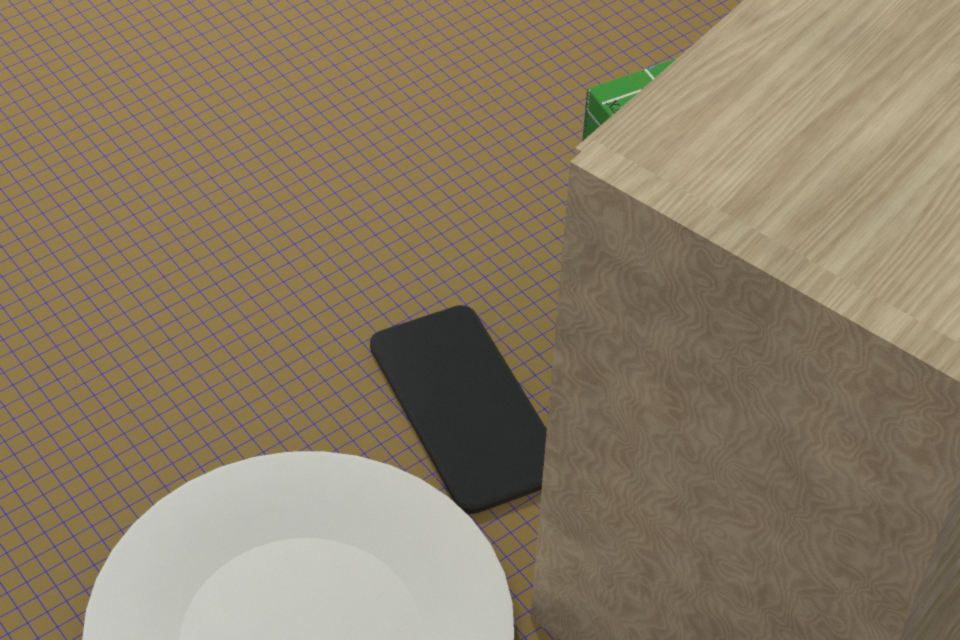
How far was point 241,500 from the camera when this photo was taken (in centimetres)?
103.4

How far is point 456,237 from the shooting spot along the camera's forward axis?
3.911 ft

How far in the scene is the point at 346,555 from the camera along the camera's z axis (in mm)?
1023

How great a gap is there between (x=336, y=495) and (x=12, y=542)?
0.182 meters

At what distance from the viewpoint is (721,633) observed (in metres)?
0.885

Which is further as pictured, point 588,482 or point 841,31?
point 588,482

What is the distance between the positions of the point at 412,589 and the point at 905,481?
1.175ft

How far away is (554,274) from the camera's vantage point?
117.3 cm

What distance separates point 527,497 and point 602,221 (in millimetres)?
335

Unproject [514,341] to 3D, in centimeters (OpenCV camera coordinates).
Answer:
(2.1, 1.3, 113.5)

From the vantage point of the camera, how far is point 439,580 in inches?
39.66

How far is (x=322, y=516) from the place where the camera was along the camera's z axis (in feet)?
3.396

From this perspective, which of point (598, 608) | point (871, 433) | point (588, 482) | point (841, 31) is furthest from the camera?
point (598, 608)

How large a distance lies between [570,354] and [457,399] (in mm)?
273

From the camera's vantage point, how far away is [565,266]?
0.790m

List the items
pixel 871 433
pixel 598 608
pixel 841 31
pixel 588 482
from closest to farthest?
pixel 871 433 → pixel 841 31 → pixel 588 482 → pixel 598 608

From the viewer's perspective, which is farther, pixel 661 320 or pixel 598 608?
pixel 598 608

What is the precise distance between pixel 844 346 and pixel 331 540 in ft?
1.347

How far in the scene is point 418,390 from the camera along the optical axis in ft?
3.599

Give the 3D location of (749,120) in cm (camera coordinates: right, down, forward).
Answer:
(11.2, -8.3, 76.5)

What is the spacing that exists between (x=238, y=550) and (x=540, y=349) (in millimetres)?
231

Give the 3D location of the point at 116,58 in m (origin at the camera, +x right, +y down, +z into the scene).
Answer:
(-0.256, -0.184, 1.298)

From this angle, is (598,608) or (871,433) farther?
(598,608)
